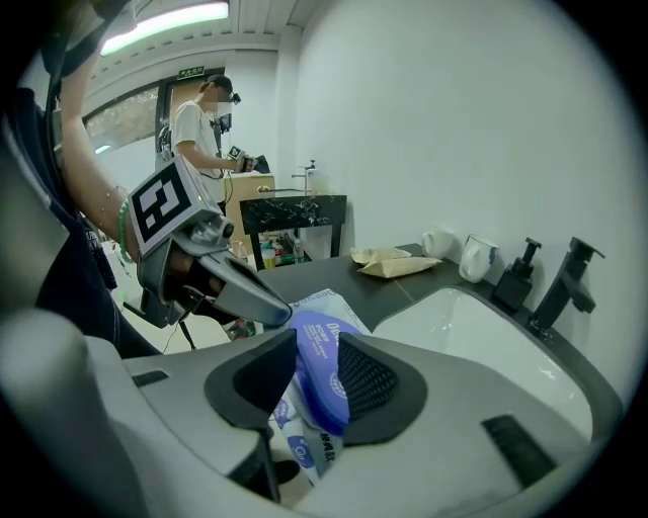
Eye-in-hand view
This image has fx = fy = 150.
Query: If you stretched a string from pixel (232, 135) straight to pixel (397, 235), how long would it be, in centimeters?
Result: 199.0
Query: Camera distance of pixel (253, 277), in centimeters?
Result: 17.5
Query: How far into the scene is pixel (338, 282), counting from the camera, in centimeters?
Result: 26.8
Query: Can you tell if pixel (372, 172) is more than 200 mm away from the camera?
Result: yes
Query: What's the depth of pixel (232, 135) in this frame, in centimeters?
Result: 129.7
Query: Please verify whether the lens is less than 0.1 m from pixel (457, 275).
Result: no
